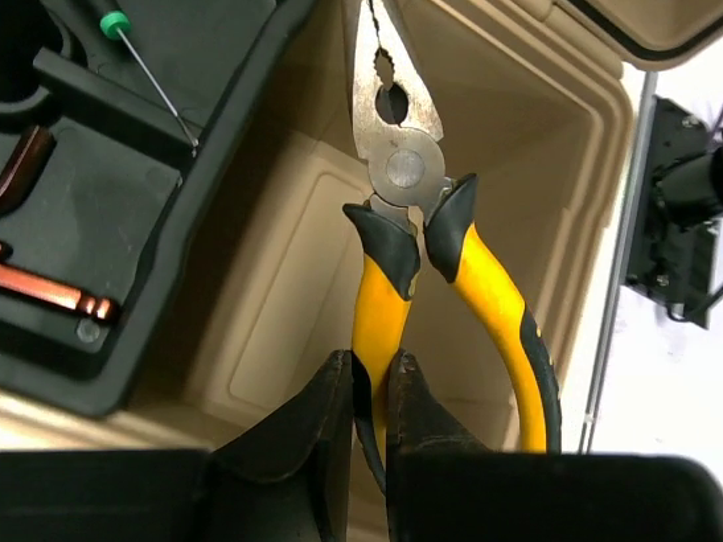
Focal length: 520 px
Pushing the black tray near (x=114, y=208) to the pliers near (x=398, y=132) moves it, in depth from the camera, closer
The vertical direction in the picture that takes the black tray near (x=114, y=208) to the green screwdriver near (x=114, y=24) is up.
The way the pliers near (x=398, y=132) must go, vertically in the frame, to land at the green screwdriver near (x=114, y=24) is up.
